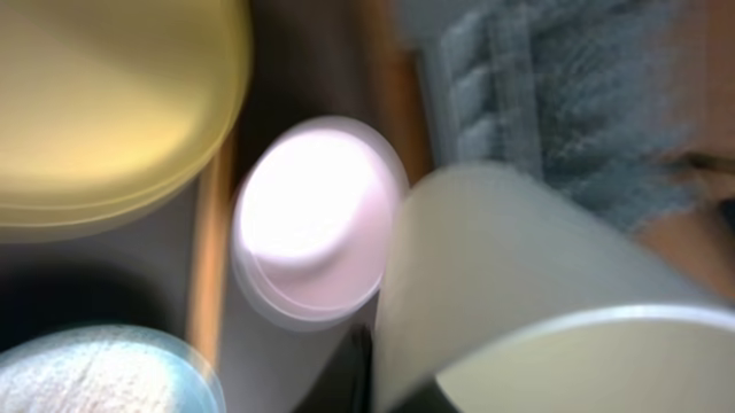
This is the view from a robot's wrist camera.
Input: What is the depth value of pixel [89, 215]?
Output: 19.6 cm
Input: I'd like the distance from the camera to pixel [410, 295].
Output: 7.9 cm
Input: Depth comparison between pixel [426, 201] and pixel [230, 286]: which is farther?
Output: pixel [230, 286]
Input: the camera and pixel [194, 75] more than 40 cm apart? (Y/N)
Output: N
